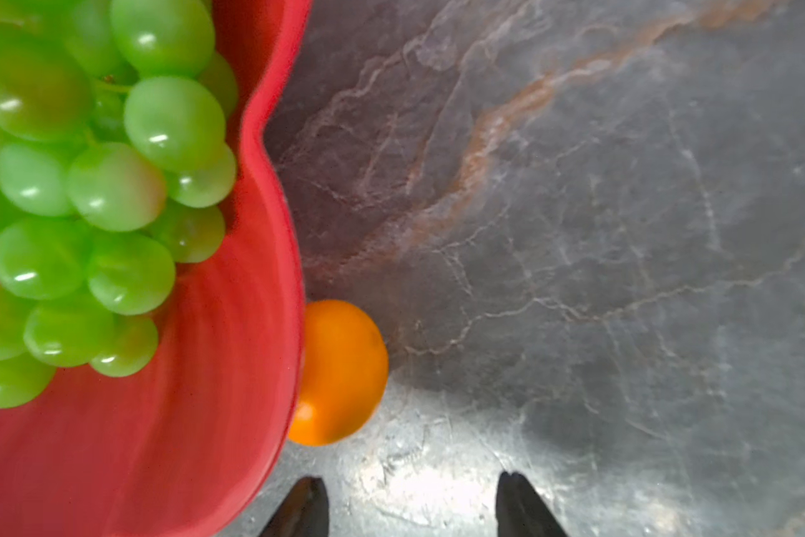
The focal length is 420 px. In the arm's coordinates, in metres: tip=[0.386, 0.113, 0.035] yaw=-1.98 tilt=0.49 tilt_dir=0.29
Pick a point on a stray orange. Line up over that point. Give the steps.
Stray orange: pixel (339, 370)
Going straight down, the gripper lands at: (433, 440)
Error right in the picture ≈ -0.017 m
Error up in the picture ≈ 0.025 m
Picture right, in the arm's axes = (cos(yaw), sin(yaw)) = (cos(-1.98), sin(-1.98)) = (-0.398, -0.917)
Picture up, in the arm's axes = (-sin(yaw), cos(yaw)) = (0.917, -0.398)
Move = error right × picture right + error up × picture up = -0.017 × (-0.398, -0.917) + 0.025 × (0.917, -0.398) = (0.030, 0.006) m
Goal = tip + move = (0.386, 0.113) + (0.030, 0.006) = (0.416, 0.119) m
Length of the move = √(0.030² + 0.006²) = 0.031 m
Lined up to begin with (within 0.02 m)? 0.031 ≥ 0.02, so no
